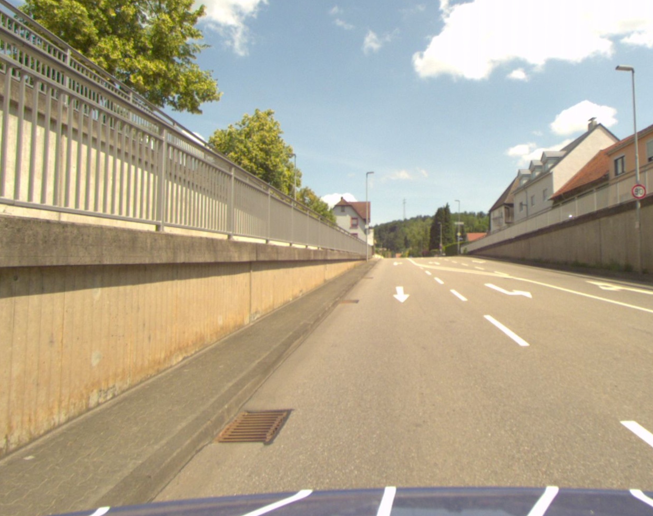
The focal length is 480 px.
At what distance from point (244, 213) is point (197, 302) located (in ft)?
8.97

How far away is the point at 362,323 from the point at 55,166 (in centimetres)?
732

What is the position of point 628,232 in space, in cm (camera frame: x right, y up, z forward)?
(1283, 104, 1862)

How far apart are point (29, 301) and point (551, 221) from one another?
29.9 meters

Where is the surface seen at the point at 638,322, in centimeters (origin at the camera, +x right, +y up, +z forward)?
(642, -133, 904)

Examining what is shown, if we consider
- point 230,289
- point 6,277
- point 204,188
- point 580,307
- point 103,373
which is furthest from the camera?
point 580,307

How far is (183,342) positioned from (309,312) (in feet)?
17.6

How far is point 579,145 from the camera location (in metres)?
45.5

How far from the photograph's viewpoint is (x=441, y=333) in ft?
29.8

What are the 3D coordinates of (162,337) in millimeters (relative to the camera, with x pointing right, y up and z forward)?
(-1814, -909, 5798)

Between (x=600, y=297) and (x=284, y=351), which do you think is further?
(x=600, y=297)

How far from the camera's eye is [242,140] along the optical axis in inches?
1113

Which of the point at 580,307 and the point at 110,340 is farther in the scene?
the point at 580,307

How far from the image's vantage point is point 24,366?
3790 mm

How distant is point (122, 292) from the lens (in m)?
5.02

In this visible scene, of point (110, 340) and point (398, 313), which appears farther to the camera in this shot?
point (398, 313)

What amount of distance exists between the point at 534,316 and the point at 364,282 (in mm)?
11635

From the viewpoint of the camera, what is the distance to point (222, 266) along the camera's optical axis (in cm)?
739

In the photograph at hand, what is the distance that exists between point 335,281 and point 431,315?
383 inches

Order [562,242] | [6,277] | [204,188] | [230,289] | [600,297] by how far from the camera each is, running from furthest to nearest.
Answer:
[562,242], [600,297], [230,289], [204,188], [6,277]

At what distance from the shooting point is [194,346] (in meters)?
6.68

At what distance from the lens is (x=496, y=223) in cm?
6868

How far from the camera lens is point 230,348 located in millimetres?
7687
